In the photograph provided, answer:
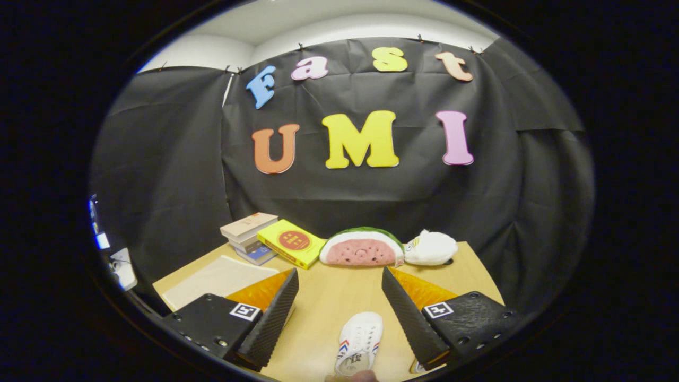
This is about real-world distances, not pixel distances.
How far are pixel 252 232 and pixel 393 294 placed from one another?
689mm

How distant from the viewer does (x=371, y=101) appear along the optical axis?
0.71 meters

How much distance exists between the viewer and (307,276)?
50.1 centimetres

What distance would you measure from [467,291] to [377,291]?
0.907 ft

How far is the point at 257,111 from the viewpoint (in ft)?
2.89

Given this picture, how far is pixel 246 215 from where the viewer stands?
100.9 cm

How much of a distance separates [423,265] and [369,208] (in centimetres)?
40.3

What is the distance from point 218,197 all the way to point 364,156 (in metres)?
0.97

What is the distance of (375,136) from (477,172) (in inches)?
21.60

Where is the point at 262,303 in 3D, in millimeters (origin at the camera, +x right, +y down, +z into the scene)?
(-52, 78, 76)

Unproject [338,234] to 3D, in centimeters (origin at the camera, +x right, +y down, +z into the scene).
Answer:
(-2.0, 15.9, 57.5)

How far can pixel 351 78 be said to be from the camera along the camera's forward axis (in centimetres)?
70.6

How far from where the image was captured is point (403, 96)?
2.196 feet

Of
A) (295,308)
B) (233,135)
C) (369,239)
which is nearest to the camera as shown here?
(295,308)

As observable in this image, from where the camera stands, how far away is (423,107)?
65.9 cm

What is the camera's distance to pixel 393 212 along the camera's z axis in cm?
78.1

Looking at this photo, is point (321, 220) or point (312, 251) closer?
point (312, 251)

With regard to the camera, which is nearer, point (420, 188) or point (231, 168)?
point (420, 188)

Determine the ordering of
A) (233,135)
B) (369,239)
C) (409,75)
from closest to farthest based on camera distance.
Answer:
(369,239), (409,75), (233,135)

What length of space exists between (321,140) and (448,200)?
71.2cm

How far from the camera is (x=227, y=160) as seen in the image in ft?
3.05

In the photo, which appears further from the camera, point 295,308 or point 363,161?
point 363,161

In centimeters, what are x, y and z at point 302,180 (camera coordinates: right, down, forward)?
(-21.9, -8.3, 87.8)
